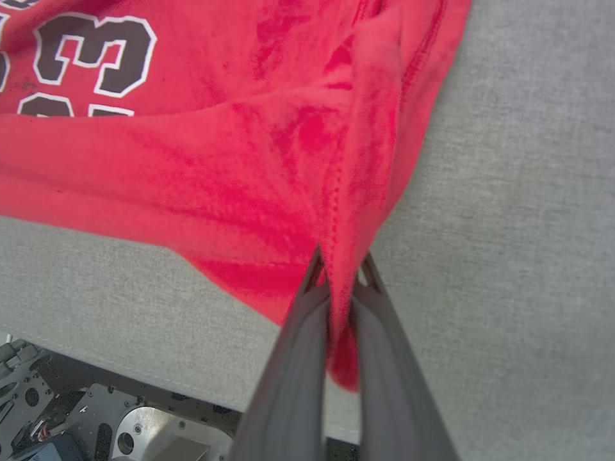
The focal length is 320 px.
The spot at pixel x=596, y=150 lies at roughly 12.0 cm from the camera.
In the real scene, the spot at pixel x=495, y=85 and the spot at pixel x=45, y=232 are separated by 25.1 cm, point to point.
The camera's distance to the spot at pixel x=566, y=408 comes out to 12.8 cm.
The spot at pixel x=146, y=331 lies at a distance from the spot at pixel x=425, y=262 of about 15.4 cm.
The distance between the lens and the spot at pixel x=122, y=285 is 18.2 cm.
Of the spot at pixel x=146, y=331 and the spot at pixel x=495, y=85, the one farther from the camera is the spot at pixel x=146, y=331.
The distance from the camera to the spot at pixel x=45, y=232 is 19.2 cm.
